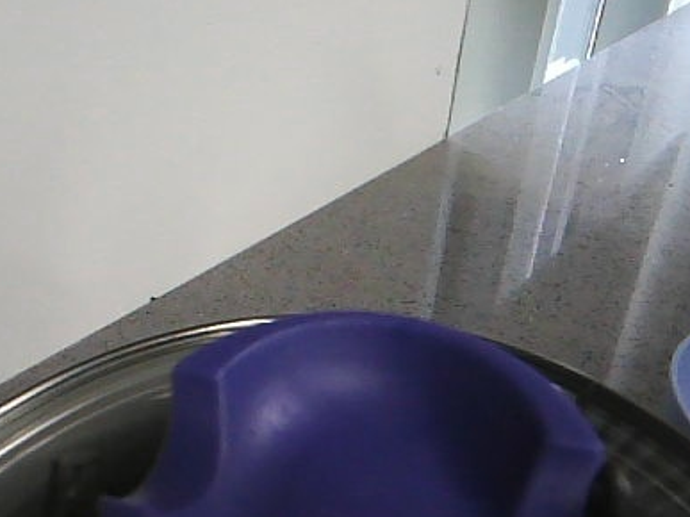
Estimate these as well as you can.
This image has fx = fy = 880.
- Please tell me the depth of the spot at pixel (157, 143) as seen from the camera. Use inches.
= 17.2
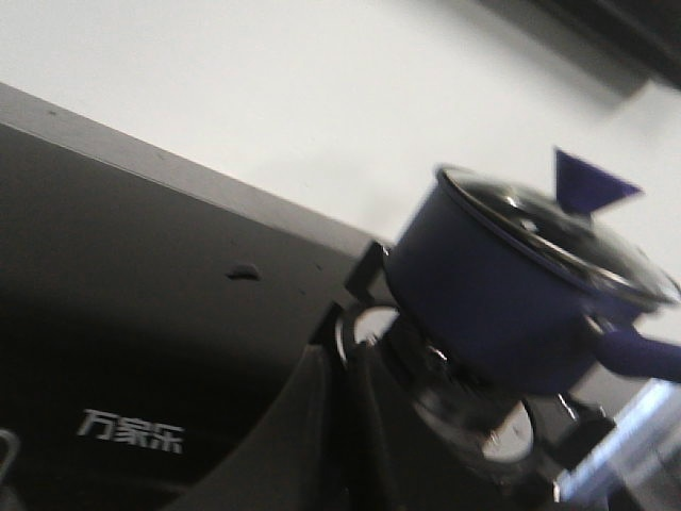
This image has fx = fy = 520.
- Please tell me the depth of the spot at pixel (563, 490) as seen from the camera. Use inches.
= 14.0
